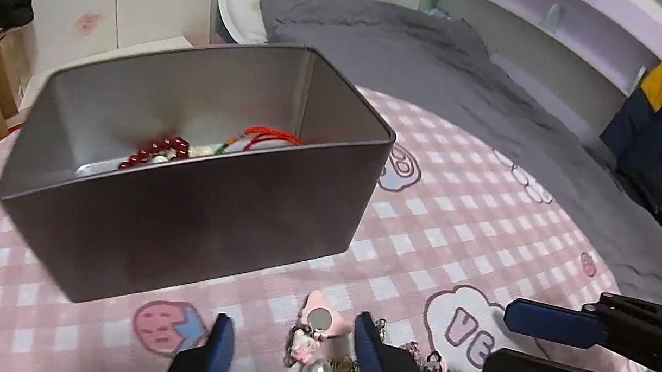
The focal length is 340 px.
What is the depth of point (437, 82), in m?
0.829
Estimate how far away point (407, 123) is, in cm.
25.9
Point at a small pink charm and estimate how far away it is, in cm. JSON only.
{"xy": [326, 324], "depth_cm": 13.7}
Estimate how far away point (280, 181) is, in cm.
11.0
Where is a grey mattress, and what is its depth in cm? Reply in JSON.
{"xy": [422, 60], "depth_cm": 91.5}
